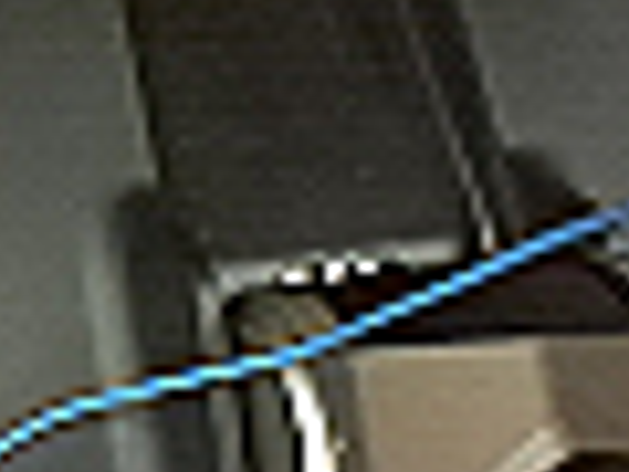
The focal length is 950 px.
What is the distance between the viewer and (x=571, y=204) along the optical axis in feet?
1.768

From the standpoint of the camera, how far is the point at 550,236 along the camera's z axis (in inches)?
18.48

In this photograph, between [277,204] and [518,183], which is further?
[518,183]

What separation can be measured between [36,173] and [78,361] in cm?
8.6

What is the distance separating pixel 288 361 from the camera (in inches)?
14.98

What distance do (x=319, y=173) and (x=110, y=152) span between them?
0.388 feet

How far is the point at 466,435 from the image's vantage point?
12.81 inches

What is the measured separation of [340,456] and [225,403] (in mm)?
61

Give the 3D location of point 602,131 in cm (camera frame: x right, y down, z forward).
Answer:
(15.0, -5.7, 56.4)

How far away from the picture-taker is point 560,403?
0.289 m

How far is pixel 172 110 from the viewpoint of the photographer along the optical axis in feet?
1.545

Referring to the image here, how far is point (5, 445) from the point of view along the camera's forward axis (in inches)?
14.84

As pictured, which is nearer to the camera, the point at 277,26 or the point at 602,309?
the point at 602,309

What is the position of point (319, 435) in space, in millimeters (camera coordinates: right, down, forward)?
(0, 76, 376)

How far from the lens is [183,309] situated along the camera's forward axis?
418 mm

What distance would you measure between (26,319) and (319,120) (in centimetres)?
19.4

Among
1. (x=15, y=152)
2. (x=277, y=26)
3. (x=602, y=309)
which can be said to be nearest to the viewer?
(x=15, y=152)

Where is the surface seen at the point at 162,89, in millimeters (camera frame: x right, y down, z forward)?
(-76, -74, 472)

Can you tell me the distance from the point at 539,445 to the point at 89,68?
10.03 inches

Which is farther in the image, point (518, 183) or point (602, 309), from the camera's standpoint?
point (518, 183)

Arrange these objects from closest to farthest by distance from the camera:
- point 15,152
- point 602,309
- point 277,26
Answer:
point 15,152
point 602,309
point 277,26

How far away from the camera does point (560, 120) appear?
554 millimetres

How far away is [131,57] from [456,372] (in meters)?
0.215
